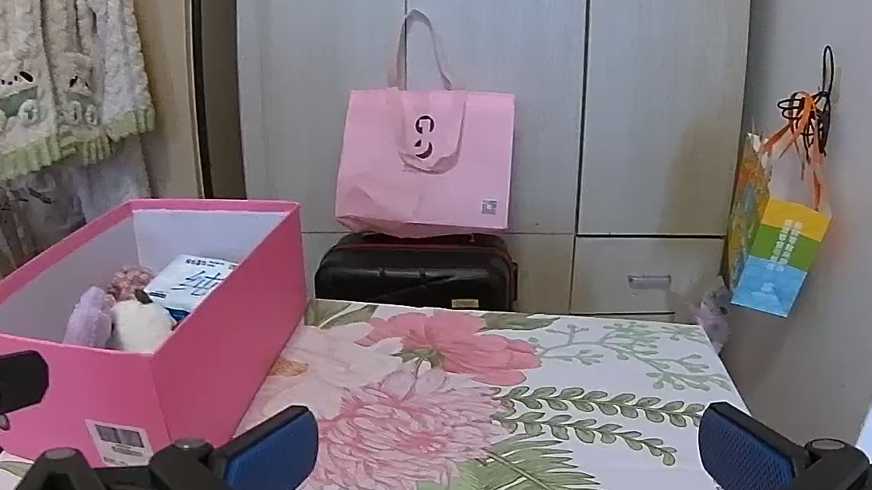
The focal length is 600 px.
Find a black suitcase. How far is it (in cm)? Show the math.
Location: (418, 274)
Opposite edges: (318, 264), (517, 274)
Size in the image = sqrt((517 - 318)^2 + (274 - 264)^2) = 199 px
Physical size: about 36.0 cm
Depth = focal length * physical size / size in the image = 600 * 36.0 / 199 = 108.5 cm
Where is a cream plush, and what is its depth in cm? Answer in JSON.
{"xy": [139, 326], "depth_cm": 38.9}
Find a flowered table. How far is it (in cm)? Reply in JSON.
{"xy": [498, 413], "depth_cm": 43.6}
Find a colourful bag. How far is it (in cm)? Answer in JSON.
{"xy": [777, 238], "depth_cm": 80.8}
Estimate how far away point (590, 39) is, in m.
1.080
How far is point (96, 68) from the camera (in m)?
0.986
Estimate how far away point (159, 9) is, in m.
1.077
